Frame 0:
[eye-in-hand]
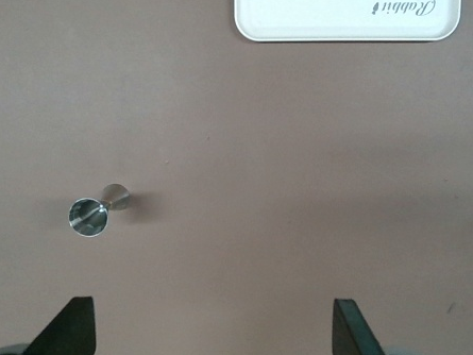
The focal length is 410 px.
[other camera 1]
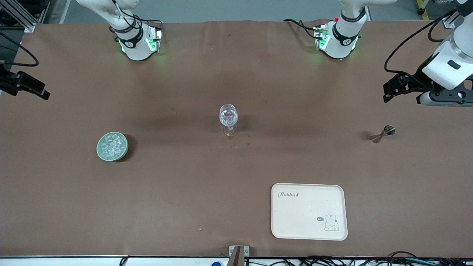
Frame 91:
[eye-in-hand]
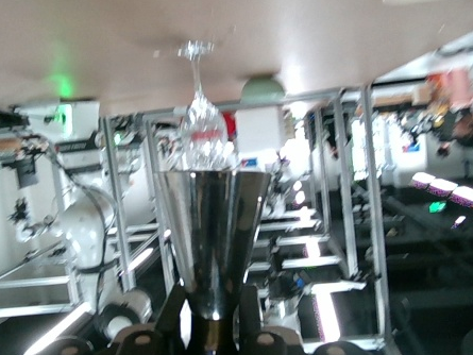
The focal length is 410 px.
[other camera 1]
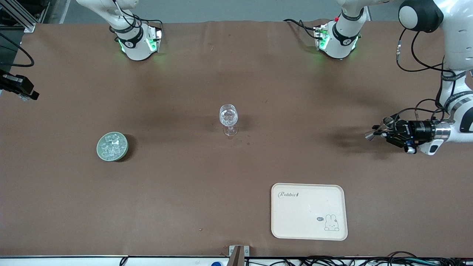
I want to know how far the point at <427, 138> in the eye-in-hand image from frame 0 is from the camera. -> 58.7 centimeters.
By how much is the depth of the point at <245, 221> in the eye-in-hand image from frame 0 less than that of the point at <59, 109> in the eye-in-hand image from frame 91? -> 53.2 centimeters.
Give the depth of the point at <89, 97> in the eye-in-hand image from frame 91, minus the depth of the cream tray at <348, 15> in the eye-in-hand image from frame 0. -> 58.6 centimeters.
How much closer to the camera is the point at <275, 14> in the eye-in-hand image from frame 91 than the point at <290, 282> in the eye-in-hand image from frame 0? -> 9.3 centimeters.
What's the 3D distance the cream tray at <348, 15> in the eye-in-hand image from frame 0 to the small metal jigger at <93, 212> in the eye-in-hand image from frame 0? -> 42.5 centimeters.
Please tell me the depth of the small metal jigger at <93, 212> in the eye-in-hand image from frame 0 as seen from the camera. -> 49.5 centimeters.
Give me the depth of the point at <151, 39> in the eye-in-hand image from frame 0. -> 56.8 centimeters.
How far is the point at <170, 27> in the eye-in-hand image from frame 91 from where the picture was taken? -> 53.9 centimeters.
